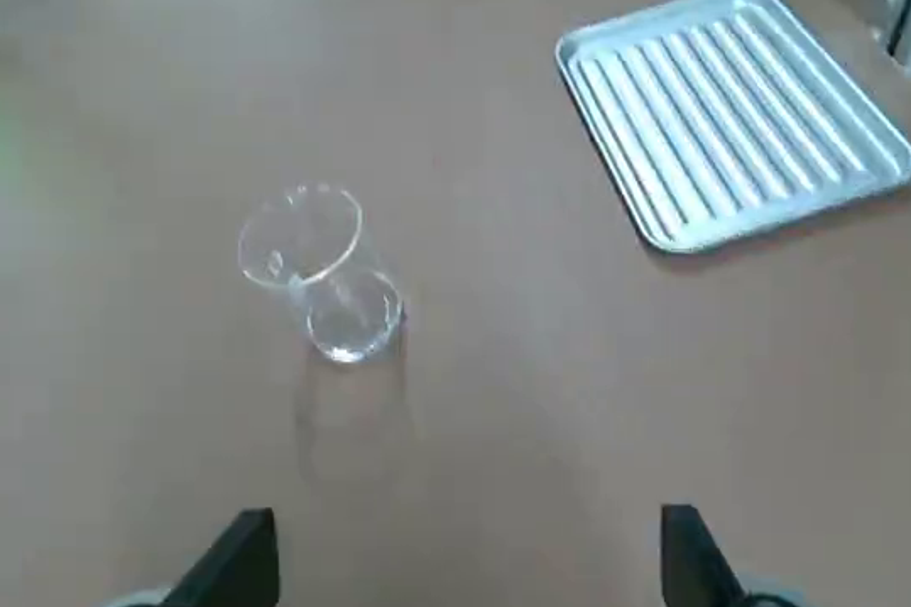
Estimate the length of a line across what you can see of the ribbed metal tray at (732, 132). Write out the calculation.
Actual size ≈ 20.0 cm
Opposite edges: (600, 153), (844, 74)
Apparent size = sqrt((844 - 600)^2 + (153 - 74)^2) = 256 px
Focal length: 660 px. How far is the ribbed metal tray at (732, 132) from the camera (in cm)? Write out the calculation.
Distance from the camera = focal length * actual size / apparent size = 660 * 20.0 / 256 = 51.6 cm
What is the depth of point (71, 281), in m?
0.54
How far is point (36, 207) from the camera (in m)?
0.60
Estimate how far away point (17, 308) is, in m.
0.53
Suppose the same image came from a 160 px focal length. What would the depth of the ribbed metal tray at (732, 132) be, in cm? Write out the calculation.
Distance from the camera = focal length * actual size / apparent size = 160 * 20.0 / 256 = 12.5 cm
